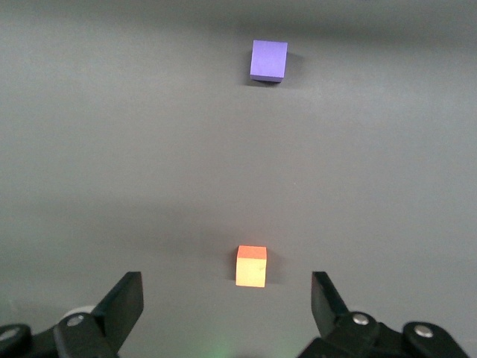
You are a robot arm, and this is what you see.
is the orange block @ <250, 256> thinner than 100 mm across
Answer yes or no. yes
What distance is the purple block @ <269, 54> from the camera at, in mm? 509
